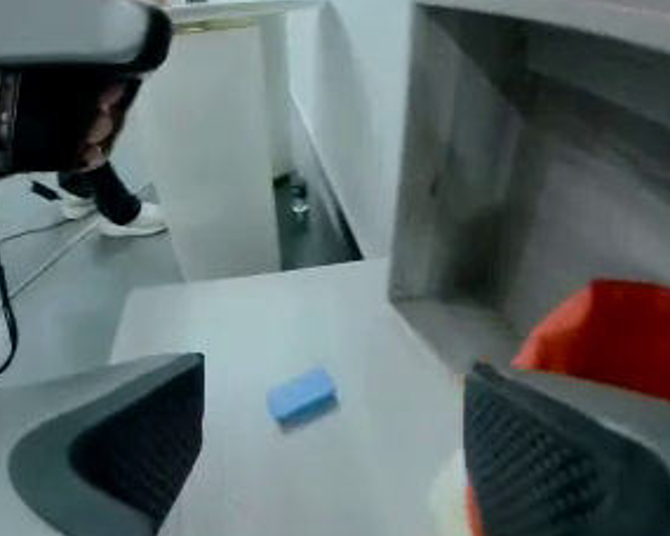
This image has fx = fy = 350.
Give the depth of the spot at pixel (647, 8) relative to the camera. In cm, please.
15 cm
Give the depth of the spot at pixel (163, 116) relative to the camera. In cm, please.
61 cm
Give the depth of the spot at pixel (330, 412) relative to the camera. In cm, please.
34 cm
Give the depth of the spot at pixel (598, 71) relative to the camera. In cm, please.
20 cm
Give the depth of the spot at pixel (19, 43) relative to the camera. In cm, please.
8 cm
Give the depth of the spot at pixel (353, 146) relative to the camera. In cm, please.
98 cm
